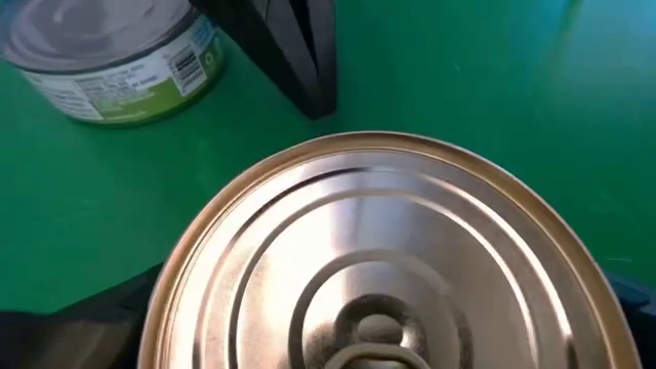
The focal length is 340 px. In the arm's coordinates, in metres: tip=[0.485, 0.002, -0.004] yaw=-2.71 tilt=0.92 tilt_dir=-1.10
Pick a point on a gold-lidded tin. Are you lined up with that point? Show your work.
Gold-lidded tin: pixel (374, 229)
Going straight down, the gripper lands at: (366, 242)
Offset right in the image ~ 0.000 m
Offset up in the image ~ -0.010 m, ignoring height (the point only appears above the landing spot because of the viewpoint)
Image right, in the arm's axes = (cos(yaw), sin(yaw)) = (cos(-2.71), sin(-2.71)) = (-0.908, -0.418)
Image up, in the arm's axes = (-sin(yaw), cos(yaw)) = (0.418, -0.908)
Move = offset right * image right + offset up * image up = 0.000 * (-0.908, -0.418) + (-0.010) * (0.418, -0.908) = (-0.004, 0.009) m
Goal = tip + move = (0.485, 0.002) + (-0.004, 0.009) = (0.481, 0.011) m
Distance to move = sqrt((-0.004)**2 + 0.009**2) = 0.010 m
Lined up (within 0.02 m)? 0.010 < 0.02, so yes
